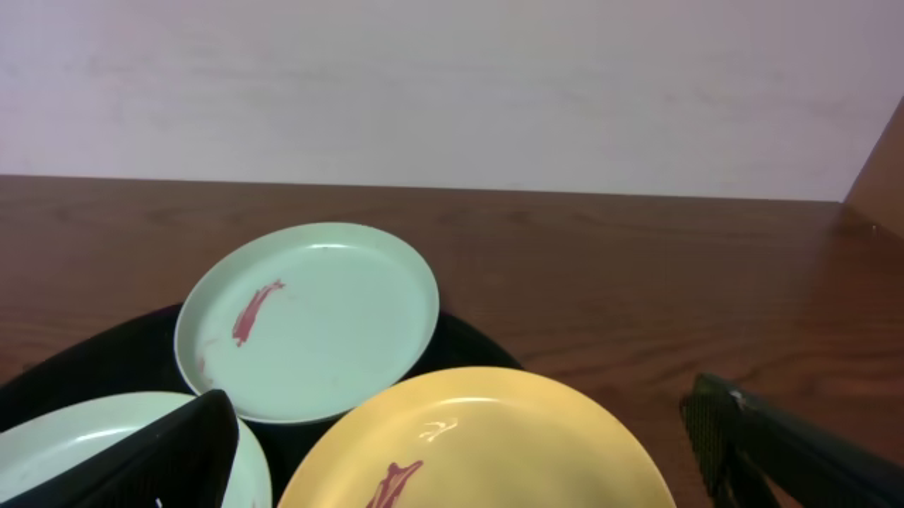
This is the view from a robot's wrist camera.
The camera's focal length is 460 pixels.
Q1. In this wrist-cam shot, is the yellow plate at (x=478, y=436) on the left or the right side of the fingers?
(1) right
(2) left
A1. (1) right

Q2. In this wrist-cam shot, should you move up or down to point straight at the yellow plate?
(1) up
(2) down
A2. (2) down

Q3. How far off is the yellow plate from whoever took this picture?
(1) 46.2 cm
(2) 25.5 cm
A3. (2) 25.5 cm

